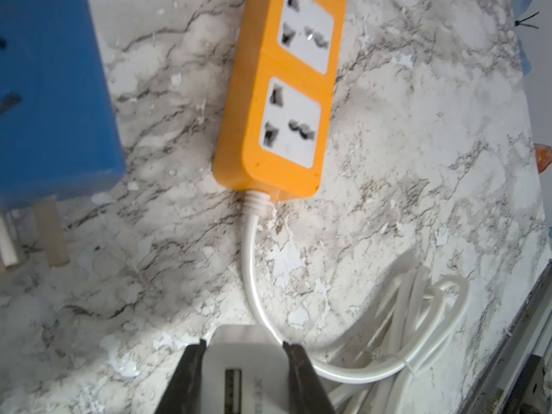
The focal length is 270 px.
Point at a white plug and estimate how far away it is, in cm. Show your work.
Location: (245, 412)
Edges: (201, 383), (287, 383)
Size in pixels = 287 - 201 = 86 px
Physical size ≈ 2.4 cm
Depth = focal length * physical size / size in pixels = 270 * 2.4 / 86 = 7.5 cm
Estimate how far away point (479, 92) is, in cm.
32.2
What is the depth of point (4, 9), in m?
0.059
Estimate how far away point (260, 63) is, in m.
0.128
